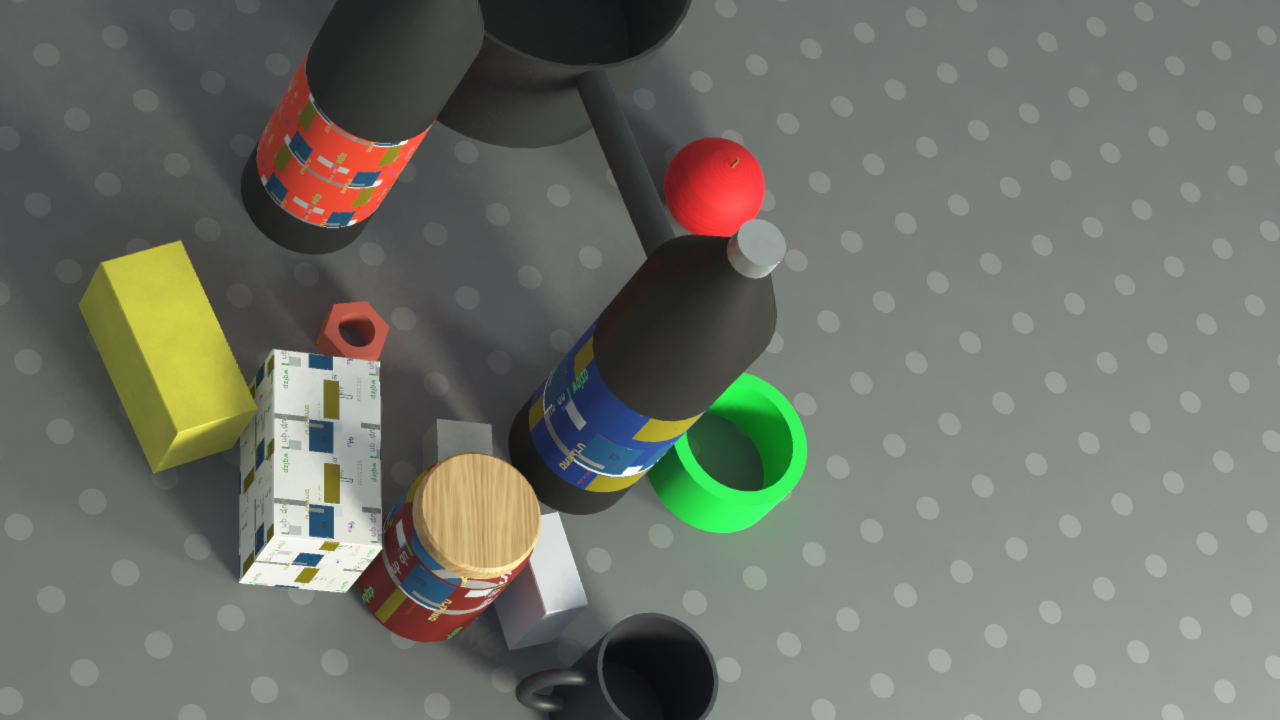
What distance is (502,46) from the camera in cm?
198.0

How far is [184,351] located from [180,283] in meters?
0.046

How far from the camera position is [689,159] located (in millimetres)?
2075

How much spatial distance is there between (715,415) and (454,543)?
1.003ft

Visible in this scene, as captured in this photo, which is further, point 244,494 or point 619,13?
point 619,13

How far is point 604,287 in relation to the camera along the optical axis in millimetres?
2071

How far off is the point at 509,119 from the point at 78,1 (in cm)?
29.3

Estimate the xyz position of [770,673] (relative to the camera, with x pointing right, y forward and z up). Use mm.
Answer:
(85, 1995, -204)

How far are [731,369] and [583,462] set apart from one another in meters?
0.163

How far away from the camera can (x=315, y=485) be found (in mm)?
1841

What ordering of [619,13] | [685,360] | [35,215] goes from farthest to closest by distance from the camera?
[619,13], [35,215], [685,360]

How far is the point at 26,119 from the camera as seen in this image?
196.1 cm

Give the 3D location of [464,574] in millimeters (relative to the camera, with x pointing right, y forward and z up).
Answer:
(-104, 1816, -127)

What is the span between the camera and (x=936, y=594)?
6.783 ft

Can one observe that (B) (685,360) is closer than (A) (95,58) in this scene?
Yes

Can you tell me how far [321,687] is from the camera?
187.4cm

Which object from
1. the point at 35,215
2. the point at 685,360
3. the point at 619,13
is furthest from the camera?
the point at 619,13

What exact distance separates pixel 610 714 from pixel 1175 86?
30.40 inches

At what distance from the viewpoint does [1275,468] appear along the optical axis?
2220 millimetres

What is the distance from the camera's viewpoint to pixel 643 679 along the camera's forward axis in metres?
1.954

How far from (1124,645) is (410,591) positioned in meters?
0.539

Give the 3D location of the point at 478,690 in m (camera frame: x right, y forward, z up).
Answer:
(-0.101, 1.913, -0.206)

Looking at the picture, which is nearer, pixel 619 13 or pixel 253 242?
pixel 253 242
